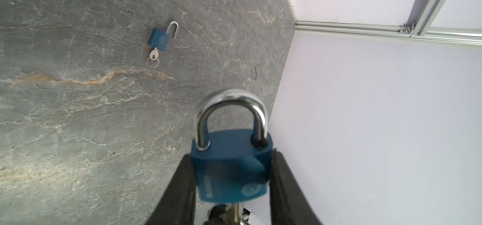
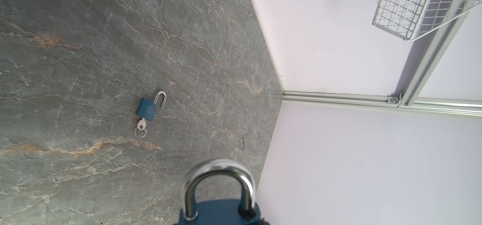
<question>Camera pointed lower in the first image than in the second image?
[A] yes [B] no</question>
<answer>[A] yes</answer>
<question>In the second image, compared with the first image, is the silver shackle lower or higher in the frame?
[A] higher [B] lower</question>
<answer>[B] lower</answer>
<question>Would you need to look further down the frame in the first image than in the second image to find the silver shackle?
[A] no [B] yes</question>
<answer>[A] no</answer>
